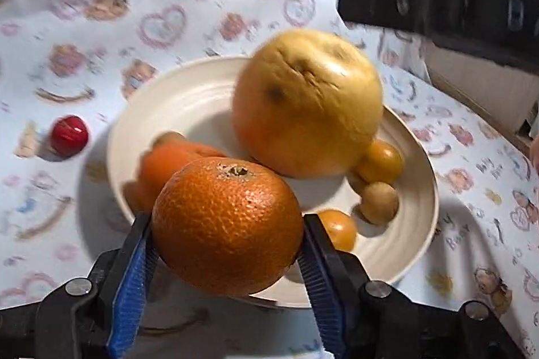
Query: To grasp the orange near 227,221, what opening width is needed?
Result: 4.5cm
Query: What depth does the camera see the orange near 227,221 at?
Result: 9.3cm
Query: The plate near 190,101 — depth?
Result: 23.9cm
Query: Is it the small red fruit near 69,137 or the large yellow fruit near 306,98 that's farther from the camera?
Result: the small red fruit
